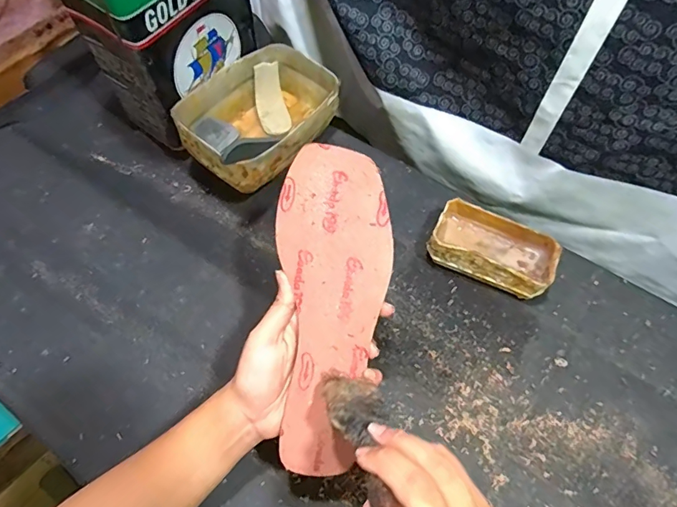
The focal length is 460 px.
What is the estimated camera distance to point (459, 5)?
553 millimetres

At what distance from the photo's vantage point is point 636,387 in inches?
17.70

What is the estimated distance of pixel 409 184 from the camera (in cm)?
55.5

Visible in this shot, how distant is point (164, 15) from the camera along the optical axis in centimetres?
43.1

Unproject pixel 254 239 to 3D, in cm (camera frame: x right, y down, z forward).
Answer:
(-10.2, -1.7, 55.2)

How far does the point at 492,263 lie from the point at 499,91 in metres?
0.282

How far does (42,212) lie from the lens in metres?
0.513

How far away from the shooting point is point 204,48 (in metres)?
0.500

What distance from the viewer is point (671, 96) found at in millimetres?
503

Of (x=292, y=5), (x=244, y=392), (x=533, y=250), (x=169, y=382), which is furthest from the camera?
(x=292, y=5)

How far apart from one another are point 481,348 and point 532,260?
0.112 meters

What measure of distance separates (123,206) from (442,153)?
1.510 feet

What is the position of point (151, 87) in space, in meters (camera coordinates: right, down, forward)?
(-0.199, -0.176, 0.485)

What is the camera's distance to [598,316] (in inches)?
18.74

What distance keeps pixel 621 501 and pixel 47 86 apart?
803 mm

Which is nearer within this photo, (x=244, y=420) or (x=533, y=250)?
(x=244, y=420)

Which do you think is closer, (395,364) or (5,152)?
(395,364)

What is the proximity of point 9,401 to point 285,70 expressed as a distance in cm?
47.0

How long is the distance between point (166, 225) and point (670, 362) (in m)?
0.553

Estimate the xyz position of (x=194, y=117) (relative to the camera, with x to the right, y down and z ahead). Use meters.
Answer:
(-0.169, -0.159, 0.535)

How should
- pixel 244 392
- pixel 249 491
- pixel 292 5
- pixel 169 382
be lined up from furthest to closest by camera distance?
pixel 292 5, pixel 169 382, pixel 249 491, pixel 244 392

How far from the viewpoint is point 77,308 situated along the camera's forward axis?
468 millimetres

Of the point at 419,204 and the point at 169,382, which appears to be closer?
the point at 169,382
